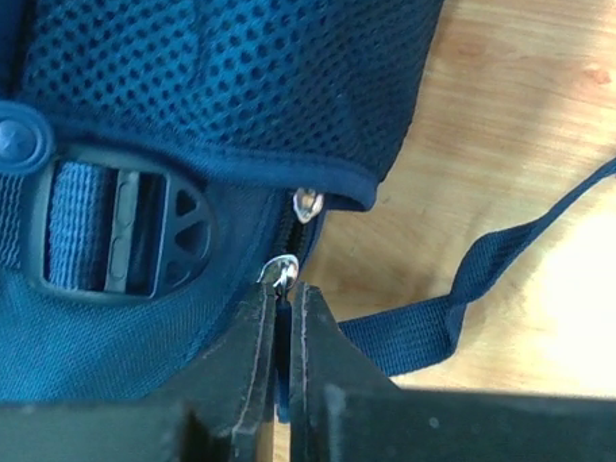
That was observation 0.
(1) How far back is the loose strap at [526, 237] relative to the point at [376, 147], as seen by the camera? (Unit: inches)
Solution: 2.1
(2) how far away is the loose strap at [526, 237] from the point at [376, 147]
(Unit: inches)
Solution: 3.3
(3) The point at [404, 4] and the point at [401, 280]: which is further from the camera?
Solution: point at [401, 280]
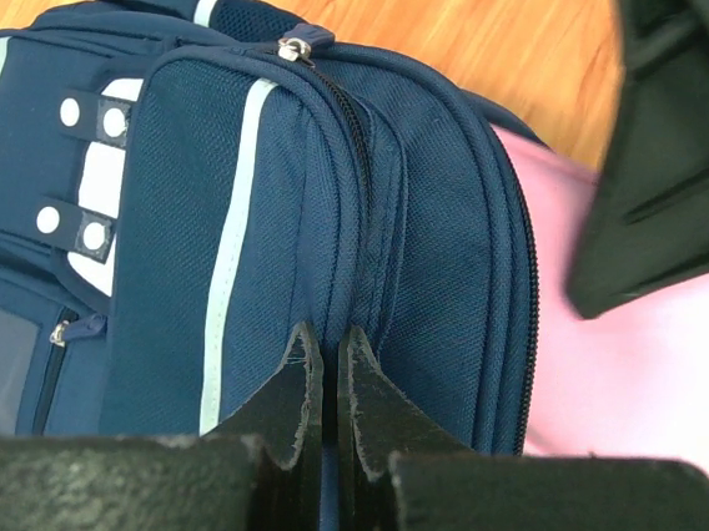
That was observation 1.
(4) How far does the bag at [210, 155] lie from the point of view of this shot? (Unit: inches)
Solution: 6.2
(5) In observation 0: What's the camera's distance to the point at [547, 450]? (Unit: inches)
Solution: 1.3
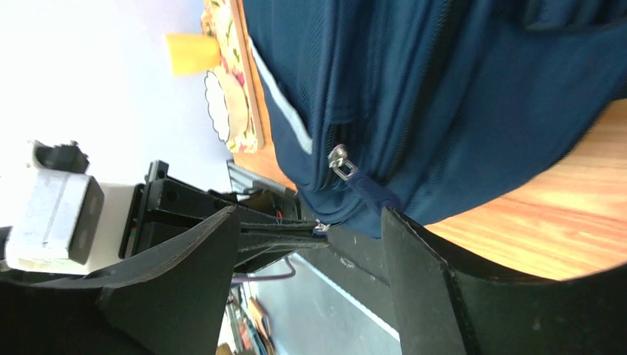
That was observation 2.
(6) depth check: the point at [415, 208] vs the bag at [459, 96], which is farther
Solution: point at [415, 208]
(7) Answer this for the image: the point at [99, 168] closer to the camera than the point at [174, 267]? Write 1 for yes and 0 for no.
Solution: 0
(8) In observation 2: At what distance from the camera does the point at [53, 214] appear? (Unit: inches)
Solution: 5.8
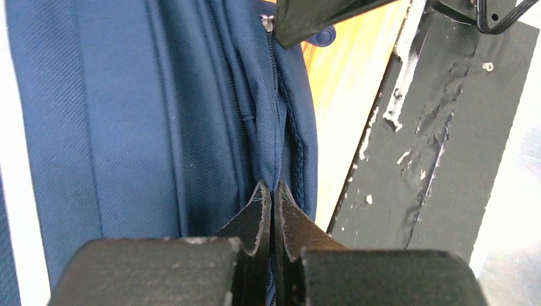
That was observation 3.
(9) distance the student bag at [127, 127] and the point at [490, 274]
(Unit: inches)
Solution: 11.1
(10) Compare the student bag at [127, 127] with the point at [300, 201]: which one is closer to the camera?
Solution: student bag at [127, 127]
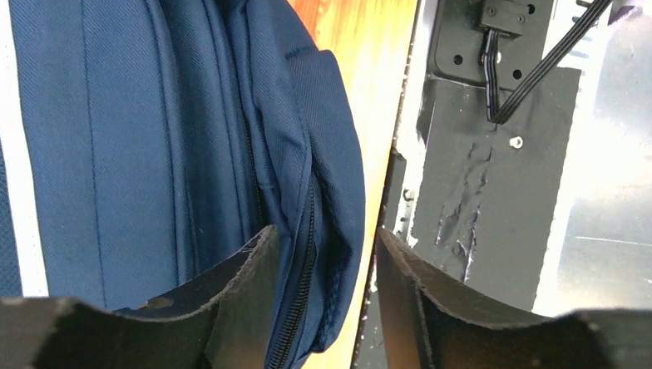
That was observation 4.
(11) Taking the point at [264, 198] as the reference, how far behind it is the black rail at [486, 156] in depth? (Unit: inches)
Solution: 2.9
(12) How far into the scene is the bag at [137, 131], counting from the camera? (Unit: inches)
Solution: 5.4
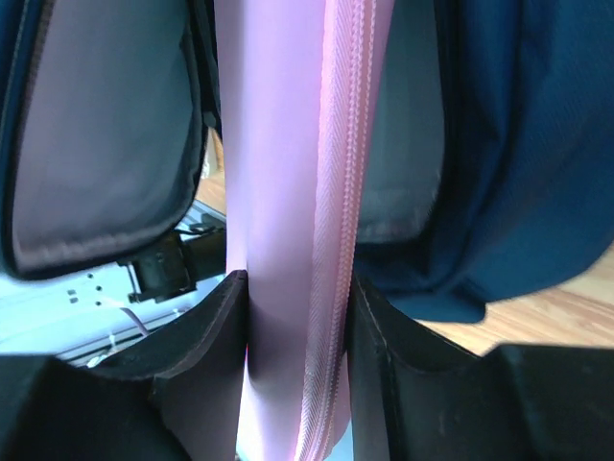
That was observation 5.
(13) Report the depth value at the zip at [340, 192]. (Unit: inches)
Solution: 3.9
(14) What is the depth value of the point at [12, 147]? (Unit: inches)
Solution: 4.3
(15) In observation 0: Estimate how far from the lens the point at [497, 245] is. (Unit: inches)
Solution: 8.4
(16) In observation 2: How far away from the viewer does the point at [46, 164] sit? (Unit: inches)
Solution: 6.1
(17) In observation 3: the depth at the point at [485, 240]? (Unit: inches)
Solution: 8.7
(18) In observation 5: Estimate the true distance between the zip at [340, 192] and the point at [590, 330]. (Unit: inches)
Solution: 7.3
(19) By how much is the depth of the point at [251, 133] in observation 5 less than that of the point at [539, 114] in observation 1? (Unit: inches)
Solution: 10.5
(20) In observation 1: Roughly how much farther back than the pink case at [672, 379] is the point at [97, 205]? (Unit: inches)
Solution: 3.3
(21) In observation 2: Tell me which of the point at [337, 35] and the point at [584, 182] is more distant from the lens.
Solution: point at [584, 182]
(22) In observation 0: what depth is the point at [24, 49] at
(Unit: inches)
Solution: 4.4
